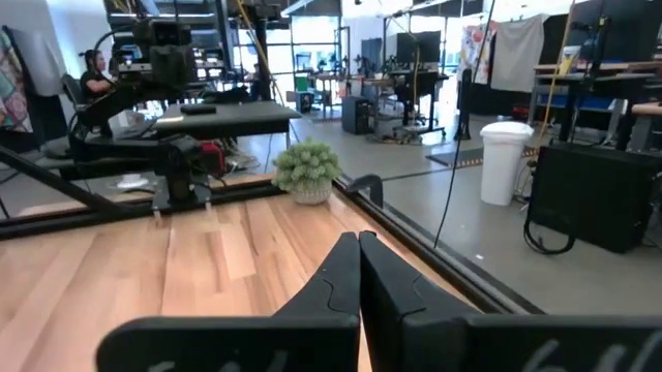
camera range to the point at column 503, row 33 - 438.6 centimetres
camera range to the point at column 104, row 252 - 59.5 centimetres
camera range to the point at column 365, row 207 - 72.2 centimetres
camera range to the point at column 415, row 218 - 260.8 centimetres
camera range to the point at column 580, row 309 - 160.3 centimetres
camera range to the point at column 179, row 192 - 74.6 centimetres
